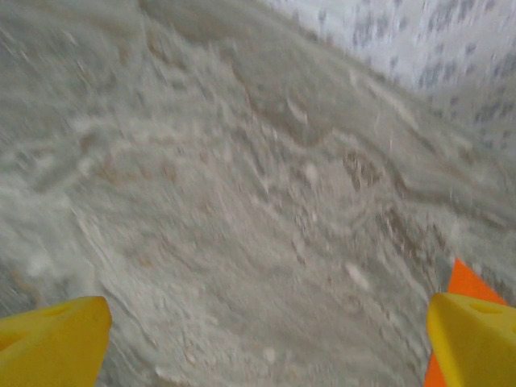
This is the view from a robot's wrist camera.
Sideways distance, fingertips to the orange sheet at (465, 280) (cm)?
Maybe 23 cm right.
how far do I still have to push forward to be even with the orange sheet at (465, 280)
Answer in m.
About 0.22 m.
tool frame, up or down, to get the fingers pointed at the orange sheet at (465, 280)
You'd move down.
